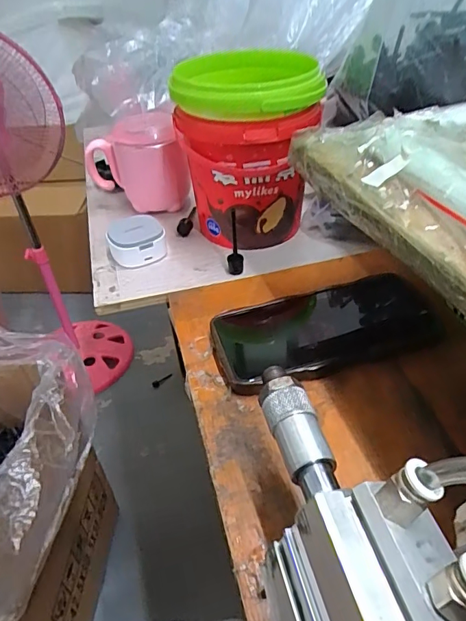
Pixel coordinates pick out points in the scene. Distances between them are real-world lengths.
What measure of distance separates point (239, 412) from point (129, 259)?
0.675 feet

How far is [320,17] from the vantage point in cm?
49.1

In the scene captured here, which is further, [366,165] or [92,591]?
[92,591]

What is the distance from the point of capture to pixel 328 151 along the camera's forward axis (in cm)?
30.3

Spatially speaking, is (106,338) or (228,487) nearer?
(228,487)

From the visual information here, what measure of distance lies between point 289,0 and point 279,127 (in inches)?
7.13

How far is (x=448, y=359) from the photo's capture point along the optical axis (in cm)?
33.3

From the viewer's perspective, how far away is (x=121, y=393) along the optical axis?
1275mm

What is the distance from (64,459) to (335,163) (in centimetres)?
53.1

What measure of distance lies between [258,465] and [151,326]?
114.0 cm

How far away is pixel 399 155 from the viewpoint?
0.26m

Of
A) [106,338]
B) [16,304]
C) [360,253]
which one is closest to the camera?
[360,253]

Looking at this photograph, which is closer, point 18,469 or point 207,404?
point 207,404

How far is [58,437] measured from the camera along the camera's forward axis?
2.147ft

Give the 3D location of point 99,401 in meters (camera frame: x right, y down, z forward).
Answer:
(-0.355, 0.241, 1.248)

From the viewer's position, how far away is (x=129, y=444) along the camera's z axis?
115.3 centimetres

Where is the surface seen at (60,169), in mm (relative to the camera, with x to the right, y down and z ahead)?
(-546, -446, 1492)

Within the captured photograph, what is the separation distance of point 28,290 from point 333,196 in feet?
4.97

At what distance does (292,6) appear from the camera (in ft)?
1.57

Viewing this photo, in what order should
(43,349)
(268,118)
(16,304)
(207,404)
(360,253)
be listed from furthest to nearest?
(16,304), (43,349), (360,253), (268,118), (207,404)

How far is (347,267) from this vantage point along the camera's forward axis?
428 mm

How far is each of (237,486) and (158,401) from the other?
100.5 centimetres

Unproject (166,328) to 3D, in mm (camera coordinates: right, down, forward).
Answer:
(-199, 54, 1403)
